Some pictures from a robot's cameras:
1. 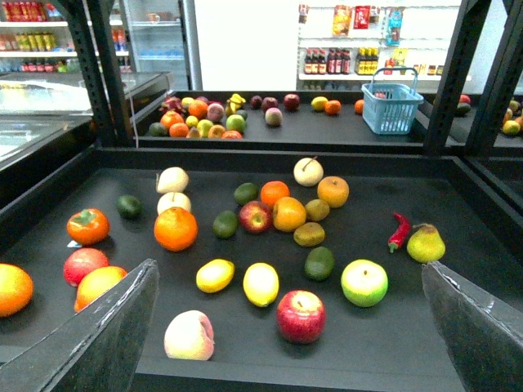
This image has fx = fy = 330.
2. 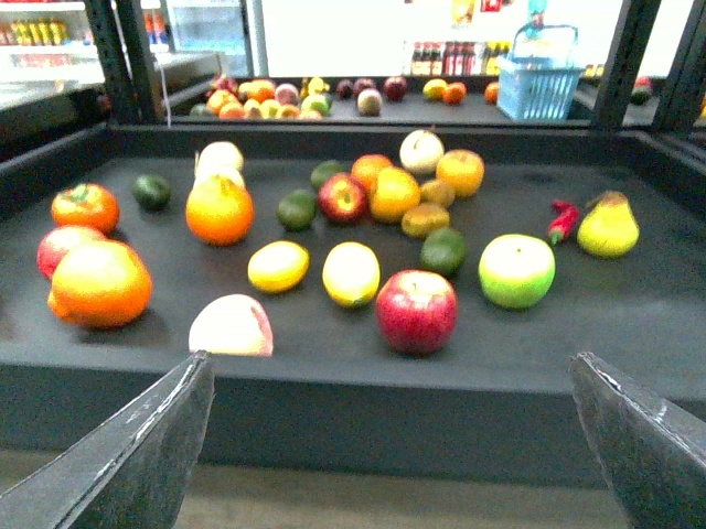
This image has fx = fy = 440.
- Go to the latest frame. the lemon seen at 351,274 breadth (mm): 69
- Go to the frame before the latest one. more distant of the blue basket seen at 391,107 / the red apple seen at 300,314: blue basket
